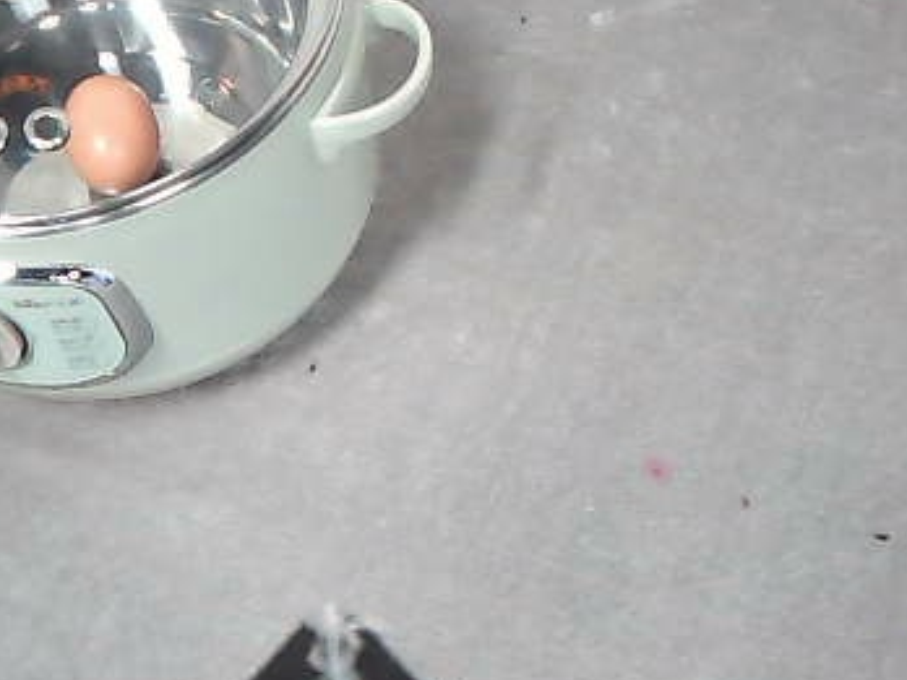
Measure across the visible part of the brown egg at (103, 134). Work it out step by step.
Physical size ≈ 3.7 cm
Edges: (71, 134), (157, 134)
Size in the image = 157 - 71 = 86 px
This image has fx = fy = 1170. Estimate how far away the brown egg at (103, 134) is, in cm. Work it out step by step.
Depth = focal length · physical size / size in the image = 1170 · 3.7 / 86 = 50.3 cm
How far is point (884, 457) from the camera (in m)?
0.48
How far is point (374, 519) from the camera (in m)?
0.49
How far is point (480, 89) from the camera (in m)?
0.60
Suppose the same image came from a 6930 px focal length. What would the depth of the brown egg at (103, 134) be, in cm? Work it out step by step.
Depth = focal length · physical size / size in the image = 6930 · 3.7 / 86 = 298.2 cm
